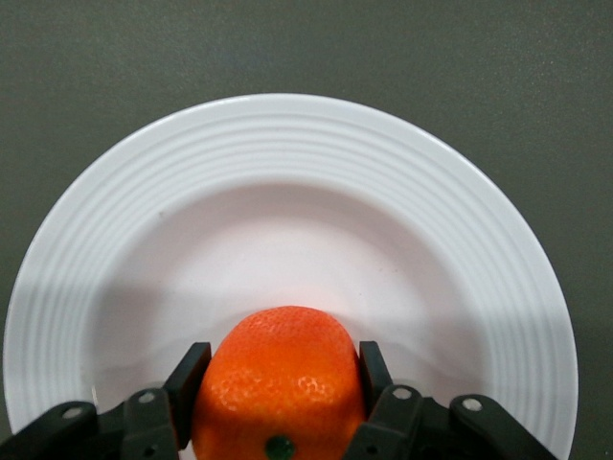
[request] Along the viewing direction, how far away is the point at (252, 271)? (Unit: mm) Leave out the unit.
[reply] 163
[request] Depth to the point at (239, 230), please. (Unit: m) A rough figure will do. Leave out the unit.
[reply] 0.16
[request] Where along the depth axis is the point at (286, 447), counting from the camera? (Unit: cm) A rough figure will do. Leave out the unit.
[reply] 11
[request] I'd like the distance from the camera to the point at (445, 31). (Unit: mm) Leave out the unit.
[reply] 156
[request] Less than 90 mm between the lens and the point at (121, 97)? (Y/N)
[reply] N
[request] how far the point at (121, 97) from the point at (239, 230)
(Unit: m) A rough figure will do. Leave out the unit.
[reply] 0.09
